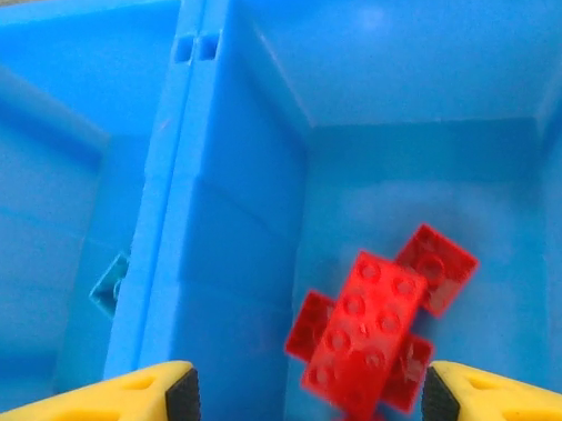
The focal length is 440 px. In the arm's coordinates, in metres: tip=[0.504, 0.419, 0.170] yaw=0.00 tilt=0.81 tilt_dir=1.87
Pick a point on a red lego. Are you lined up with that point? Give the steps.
Red lego: pixel (429, 253)
Spot straight below the gripper: (376, 370)
Error right in the image: about 0.024 m
Error up in the image: about 0.051 m
Image right, in the arm's axes = (cos(yaw), sin(yaw)) = (cos(0.00), sin(0.00)) = (1.000, 0.000)
Image up, in the arm's axes = (-sin(yaw), cos(yaw)) = (0.000, 1.000)
Move = error right * image right + error up * image up = 0.024 * (1.000, 0.000) + 0.051 * (0.000, 1.000) = (0.024, 0.051) m
New position = tip + move = (0.504, 0.419) + (0.024, 0.051) = (0.528, 0.470) m
Distance to move = sqrt(0.024^2 + 0.051^2) = 0.056 m
Lined up (within 0.02 m)? 0.056 >= 0.02, so no
